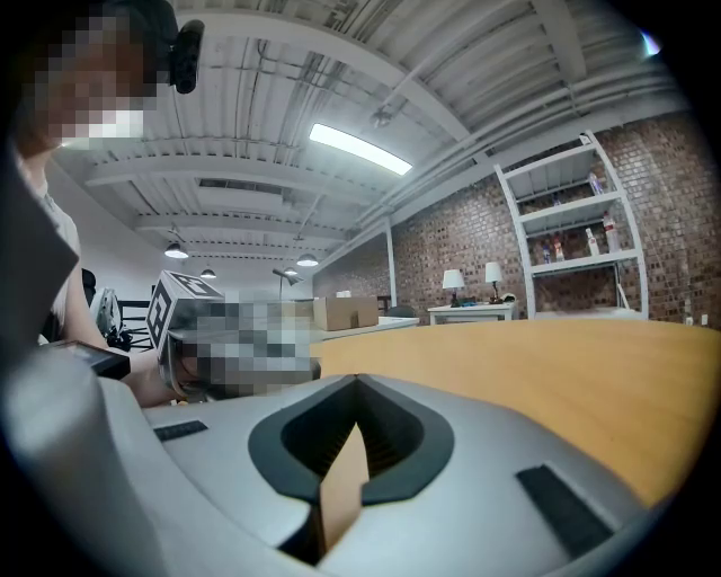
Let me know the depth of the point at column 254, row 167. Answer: approximately 185.1 cm
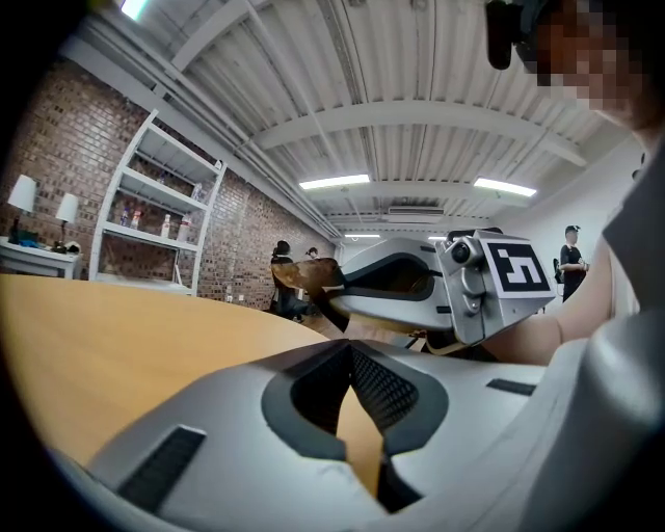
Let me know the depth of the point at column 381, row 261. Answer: approximately 13.5 cm
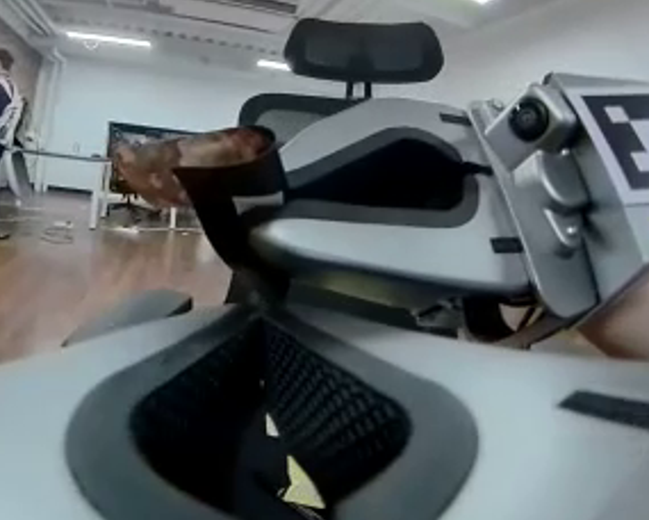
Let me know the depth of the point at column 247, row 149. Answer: approximately 8.7 cm
